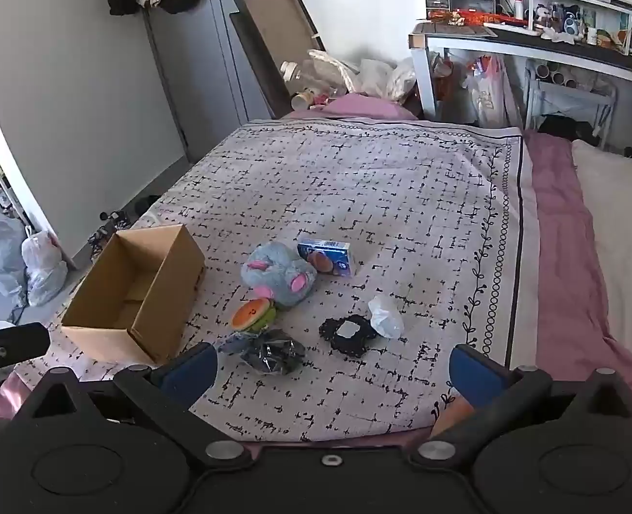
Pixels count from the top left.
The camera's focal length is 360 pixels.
Compute the depth of the spot at pixel (537, 495) in camera coordinates.
Answer:
~3.8 centimeters
Compute the depth of the spot at pixel (248, 14) in camera coordinates.
Answer:
~92.9 centimeters
Compute the depth of the spot at pixel (341, 308) in camera coordinates.
Answer:
~45.5 centimeters
